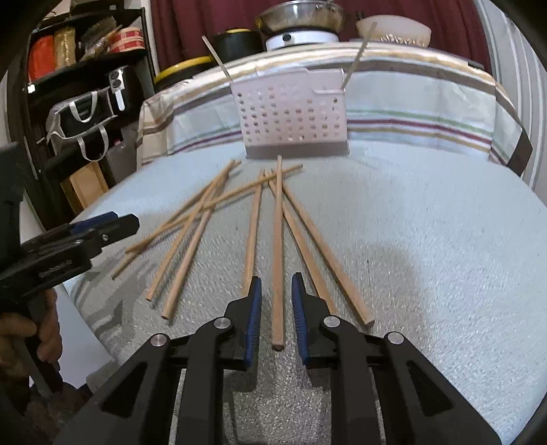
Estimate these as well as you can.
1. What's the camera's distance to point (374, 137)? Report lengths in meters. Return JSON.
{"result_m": 0.432}
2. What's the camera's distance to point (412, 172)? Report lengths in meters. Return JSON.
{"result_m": 0.232}
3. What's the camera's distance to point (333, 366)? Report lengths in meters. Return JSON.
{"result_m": 0.059}
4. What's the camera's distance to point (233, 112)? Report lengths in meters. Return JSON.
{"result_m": 0.537}
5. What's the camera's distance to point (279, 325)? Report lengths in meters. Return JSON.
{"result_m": 0.105}
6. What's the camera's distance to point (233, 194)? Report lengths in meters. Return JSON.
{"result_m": 0.238}
